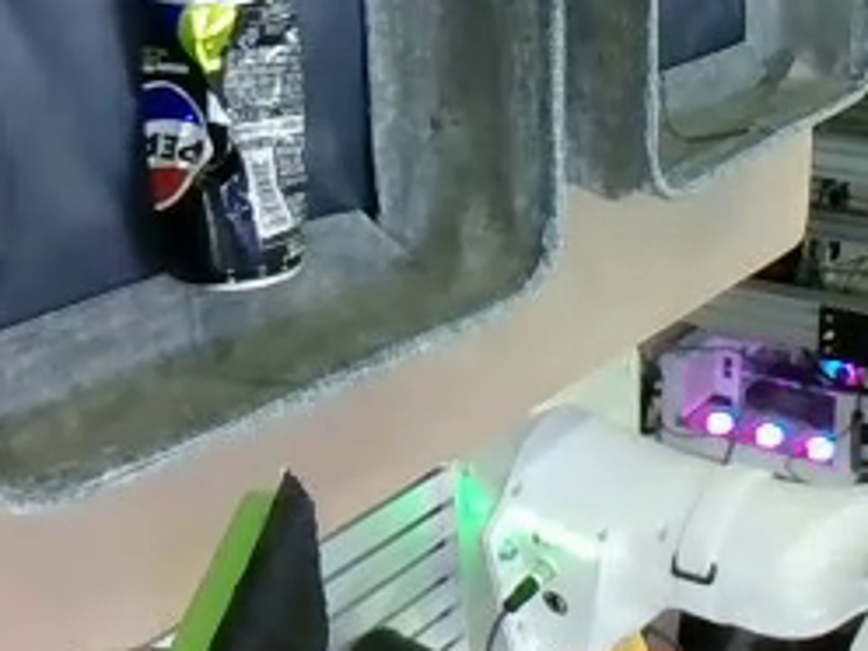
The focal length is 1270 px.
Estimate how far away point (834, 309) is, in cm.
198.6
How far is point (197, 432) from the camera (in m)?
0.40
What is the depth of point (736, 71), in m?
0.81
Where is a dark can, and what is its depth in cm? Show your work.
Location: (222, 127)
Opposite edges: (141, 129), (301, 122)
Span in the image = sqrt((301 - 141)^2 + (129 - 122)^2) = 160 px
Physical span: about 5.9 cm
Depth = focal length * physical span / span in the image = 1270 * 5.9 / 160 = 46.8 cm
